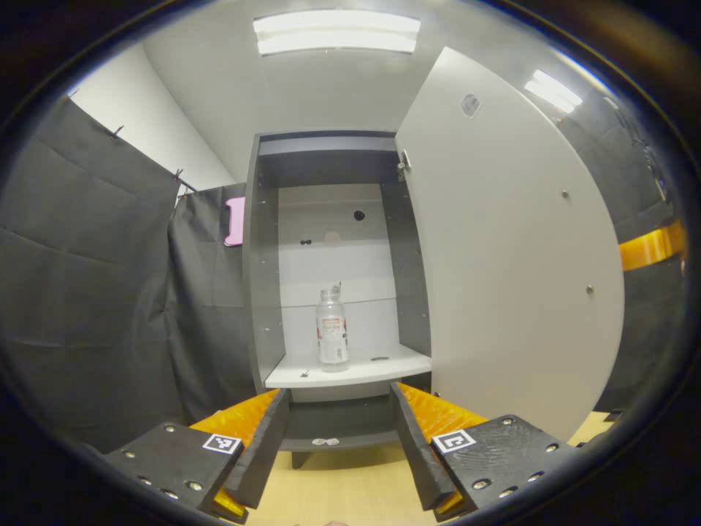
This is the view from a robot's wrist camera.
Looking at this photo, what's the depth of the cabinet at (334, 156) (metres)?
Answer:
Roughly 0.584 m from the viewpoint.
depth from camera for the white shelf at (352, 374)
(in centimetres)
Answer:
Estimated at 43.3 cm.
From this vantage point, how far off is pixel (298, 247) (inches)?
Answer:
I'd say 29.3 in.
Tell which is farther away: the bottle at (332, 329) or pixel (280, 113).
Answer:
Looks like pixel (280, 113).
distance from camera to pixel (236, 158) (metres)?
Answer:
2.700 m.
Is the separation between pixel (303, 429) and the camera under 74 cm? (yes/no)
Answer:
Yes.
